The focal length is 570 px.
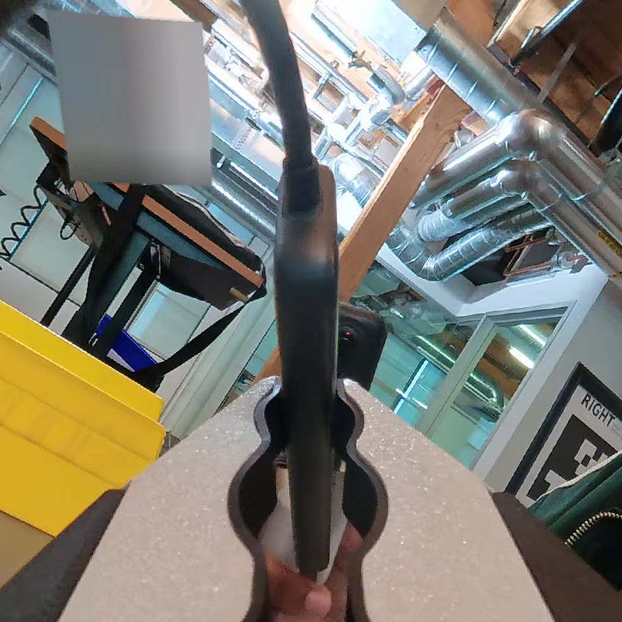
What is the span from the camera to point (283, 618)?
23.6cm

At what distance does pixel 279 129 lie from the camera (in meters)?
4.95

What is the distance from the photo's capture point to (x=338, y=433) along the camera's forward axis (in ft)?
0.41

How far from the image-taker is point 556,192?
2910 millimetres

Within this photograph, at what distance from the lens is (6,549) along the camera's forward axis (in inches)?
11.95

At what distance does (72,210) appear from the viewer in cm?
196.7

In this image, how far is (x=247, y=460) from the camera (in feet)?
0.32

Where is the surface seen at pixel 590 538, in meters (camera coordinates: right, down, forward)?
(0.165, 0.134, 0.309)

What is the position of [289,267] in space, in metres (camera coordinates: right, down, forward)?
(-0.004, -0.007, 0.111)

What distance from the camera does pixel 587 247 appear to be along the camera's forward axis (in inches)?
117.79

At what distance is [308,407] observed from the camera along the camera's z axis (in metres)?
0.12
